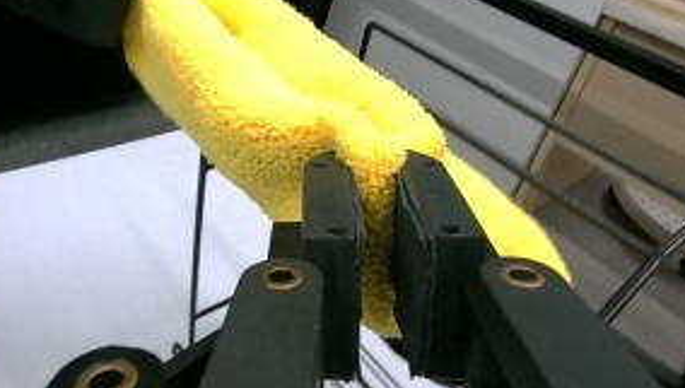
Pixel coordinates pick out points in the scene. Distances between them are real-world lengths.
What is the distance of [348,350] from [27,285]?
42.8 centimetres

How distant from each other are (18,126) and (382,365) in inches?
60.13

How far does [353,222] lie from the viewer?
8.0cm

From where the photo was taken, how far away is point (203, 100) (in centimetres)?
13.1

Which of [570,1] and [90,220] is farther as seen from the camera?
[570,1]

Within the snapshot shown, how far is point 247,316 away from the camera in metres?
0.06

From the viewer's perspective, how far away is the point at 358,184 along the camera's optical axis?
0.10 metres

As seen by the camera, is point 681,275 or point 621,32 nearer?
point 621,32

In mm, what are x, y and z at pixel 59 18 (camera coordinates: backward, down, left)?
(-155, -54, 88)

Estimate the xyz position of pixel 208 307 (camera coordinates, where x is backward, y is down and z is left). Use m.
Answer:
(-0.436, 0.093, 0.111)

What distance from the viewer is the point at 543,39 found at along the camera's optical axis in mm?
1334

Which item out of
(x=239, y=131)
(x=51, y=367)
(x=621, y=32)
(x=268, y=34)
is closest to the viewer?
(x=239, y=131)

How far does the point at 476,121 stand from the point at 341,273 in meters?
1.55

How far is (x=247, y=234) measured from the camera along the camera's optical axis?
1.694 feet

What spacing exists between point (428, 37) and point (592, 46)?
2.234 feet

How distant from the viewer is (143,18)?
0.15 metres

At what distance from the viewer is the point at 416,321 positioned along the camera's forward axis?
0.08 metres
